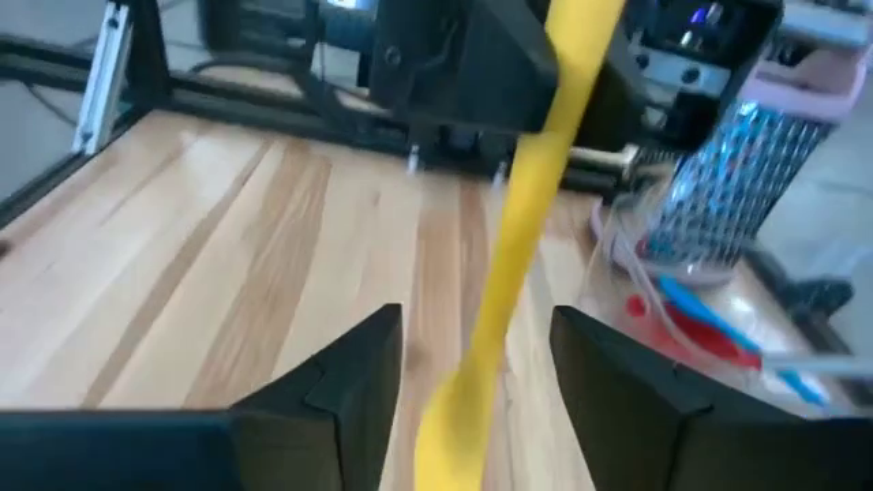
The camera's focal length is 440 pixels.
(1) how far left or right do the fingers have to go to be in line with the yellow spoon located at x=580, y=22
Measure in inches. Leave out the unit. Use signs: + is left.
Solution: -0.6
